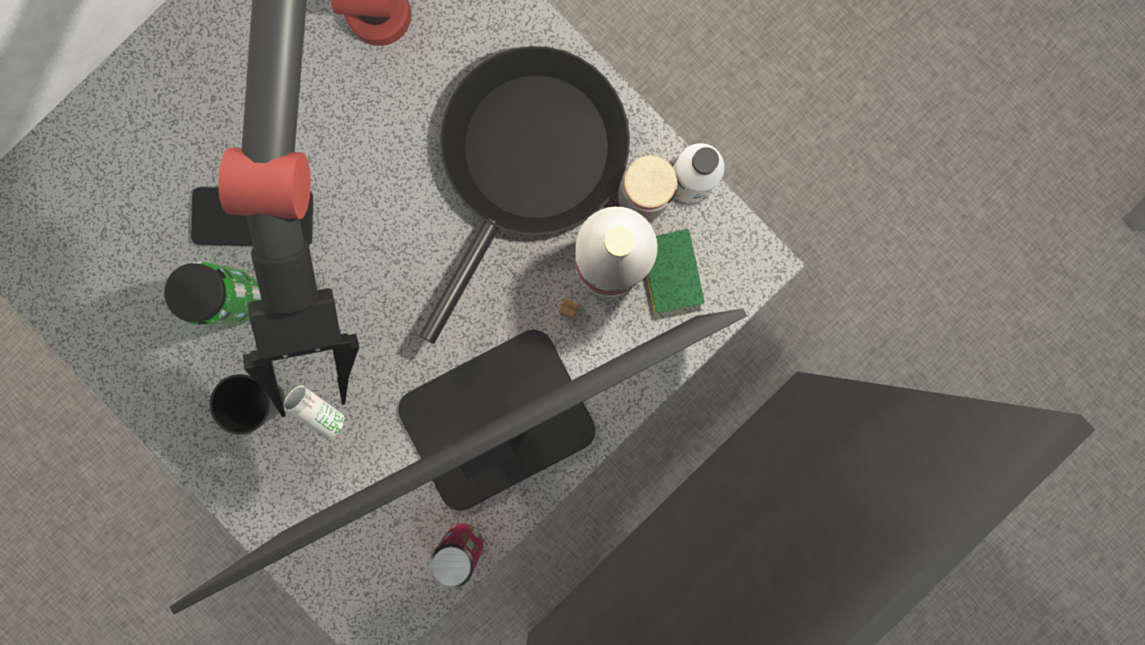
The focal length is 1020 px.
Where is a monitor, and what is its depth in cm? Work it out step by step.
Pixel: (471, 409)
Opposite edges: (419, 387), (479, 502)
Size in the image = √((479 − 419)² + (502 − 387)²) = 130 px
Real size ≈ 16.8 cm
Distance = focal length × real size ÷ size in the image = 1020 × 16.8 ÷ 130 = 131.8 cm
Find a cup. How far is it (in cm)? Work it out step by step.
Pixel: (241, 404)
Opposite edges: (222, 379), (255, 429)
Size in the image = √((255 − 222)² + (429 − 379)²) = 60 px
Real size ≈ 7.8 cm
Distance = focal length × real size ÷ size in the image = 1020 × 7.8 ÷ 60 = 132.6 cm
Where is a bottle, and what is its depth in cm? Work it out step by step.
Pixel: (698, 172)
Opposite edges: (679, 157), (711, 189)
Size in the image = √((711 − 679)² + (189 − 157)²) = 45 px
Real size ≈ 5.3 cm
Distance = focal length × real size ÷ size in the image = 1020 × 5.3 ÷ 45 = 120.1 cm
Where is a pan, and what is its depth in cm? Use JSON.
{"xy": [529, 151], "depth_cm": 132.5}
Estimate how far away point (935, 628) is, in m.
2.17
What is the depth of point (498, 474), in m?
1.31
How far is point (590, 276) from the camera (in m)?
1.09
